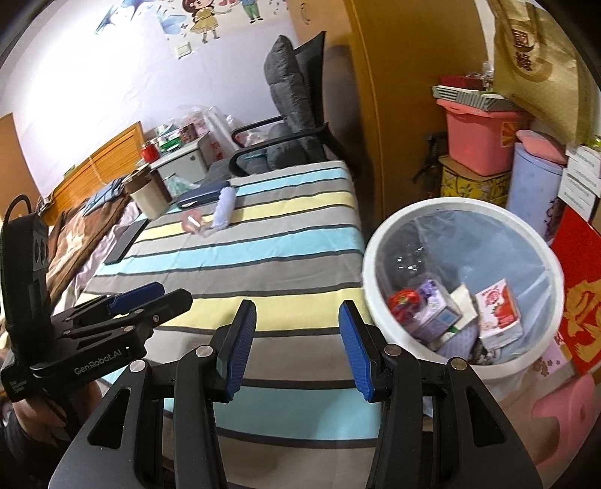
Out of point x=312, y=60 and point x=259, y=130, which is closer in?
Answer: point x=312, y=60
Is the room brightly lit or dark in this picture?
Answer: The room is brightly lit.
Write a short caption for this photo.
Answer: Gripper in a cluttered bedroom
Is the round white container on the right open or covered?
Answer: It is open at the top, with no lid on it.
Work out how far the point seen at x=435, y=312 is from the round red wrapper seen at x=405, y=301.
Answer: ~0.04 metres
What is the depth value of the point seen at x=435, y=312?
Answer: ~0.20 metres
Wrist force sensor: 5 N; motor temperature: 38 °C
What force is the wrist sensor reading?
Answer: 5 N
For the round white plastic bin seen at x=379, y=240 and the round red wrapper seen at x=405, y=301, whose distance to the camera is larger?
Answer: the round white plastic bin
